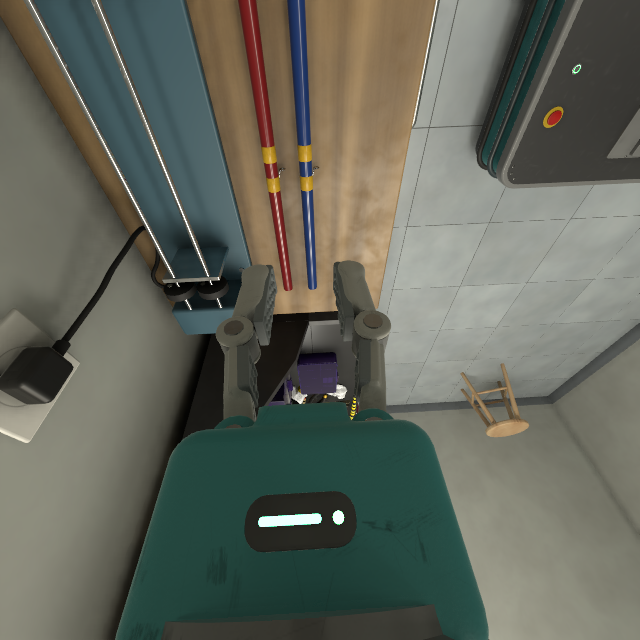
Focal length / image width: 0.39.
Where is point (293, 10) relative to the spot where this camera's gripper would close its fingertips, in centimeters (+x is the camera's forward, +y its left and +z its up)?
(10.7, 1.5, 24.2)

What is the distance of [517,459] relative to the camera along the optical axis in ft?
7.62

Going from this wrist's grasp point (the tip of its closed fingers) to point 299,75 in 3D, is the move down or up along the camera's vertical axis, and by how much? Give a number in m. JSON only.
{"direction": "up", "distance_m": 0.215}

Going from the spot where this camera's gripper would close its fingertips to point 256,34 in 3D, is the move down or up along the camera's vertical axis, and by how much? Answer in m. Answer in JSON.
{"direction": "up", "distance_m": 0.232}

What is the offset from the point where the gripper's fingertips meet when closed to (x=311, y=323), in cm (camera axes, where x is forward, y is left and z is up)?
(48.4, 1.2, -2.0)

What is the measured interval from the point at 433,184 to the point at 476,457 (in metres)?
2.28

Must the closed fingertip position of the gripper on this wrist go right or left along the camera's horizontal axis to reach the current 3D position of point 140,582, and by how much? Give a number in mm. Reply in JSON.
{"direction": "left", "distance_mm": 22}

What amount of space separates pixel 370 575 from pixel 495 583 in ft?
8.93

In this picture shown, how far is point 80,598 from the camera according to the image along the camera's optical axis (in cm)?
27.8

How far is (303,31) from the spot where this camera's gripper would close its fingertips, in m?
0.26

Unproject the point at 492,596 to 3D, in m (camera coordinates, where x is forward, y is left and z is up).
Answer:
(1.781, -1.117, -1.790)

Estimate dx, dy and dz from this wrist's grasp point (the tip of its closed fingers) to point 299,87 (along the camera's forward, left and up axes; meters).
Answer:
(0.142, 0.013, 0.209)

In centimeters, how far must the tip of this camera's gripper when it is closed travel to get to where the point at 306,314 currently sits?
49.4

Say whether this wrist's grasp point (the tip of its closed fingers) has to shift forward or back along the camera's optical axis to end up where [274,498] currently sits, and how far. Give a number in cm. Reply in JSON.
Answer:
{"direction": "back", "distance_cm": 7.0}

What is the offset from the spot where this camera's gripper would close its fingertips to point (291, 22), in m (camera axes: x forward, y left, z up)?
(0.112, 0.017, 0.238)

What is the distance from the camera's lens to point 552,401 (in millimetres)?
2637

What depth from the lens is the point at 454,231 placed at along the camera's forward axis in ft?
4.27

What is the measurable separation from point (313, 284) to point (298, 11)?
0.957ft

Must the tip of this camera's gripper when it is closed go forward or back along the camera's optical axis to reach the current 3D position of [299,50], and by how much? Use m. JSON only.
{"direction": "forward", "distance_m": 0.124}

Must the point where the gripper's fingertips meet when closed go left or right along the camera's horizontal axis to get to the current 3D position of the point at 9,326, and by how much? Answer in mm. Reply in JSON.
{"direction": "left", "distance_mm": 247}
